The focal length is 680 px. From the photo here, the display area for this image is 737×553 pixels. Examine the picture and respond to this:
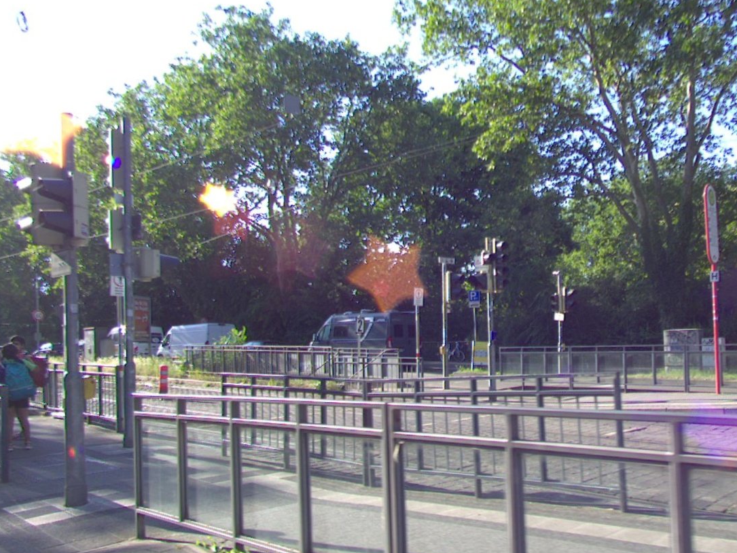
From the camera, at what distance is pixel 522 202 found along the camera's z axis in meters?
30.0

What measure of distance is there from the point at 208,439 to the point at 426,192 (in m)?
37.1

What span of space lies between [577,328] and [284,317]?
21.1 meters

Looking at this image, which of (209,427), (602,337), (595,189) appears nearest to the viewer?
(209,427)

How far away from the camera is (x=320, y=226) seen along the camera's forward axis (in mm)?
40316

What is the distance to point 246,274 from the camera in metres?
47.3

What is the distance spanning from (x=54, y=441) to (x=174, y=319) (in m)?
45.1

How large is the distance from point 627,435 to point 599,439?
1.73 ft

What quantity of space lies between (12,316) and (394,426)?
79167 millimetres

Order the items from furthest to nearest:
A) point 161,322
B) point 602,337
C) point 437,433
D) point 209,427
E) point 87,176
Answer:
point 161,322, point 87,176, point 602,337, point 209,427, point 437,433

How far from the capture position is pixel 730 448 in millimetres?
8159

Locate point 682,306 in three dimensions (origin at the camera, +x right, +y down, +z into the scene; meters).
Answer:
(12.48, 1.09, 25.53)

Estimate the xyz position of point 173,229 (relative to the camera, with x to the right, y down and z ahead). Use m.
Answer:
(-10.57, -2.46, 39.60)

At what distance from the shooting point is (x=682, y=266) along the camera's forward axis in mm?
25633

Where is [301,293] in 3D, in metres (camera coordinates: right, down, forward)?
(-4.05, 1.11, 43.79)

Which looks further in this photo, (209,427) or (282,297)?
(282,297)

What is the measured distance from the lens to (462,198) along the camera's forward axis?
51.4 m

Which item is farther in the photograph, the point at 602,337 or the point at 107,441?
the point at 602,337

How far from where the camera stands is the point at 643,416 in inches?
436

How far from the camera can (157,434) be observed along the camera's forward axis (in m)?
12.1

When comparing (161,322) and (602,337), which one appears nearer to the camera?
(602,337)

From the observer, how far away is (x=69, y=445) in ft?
34.6

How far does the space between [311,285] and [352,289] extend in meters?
4.93
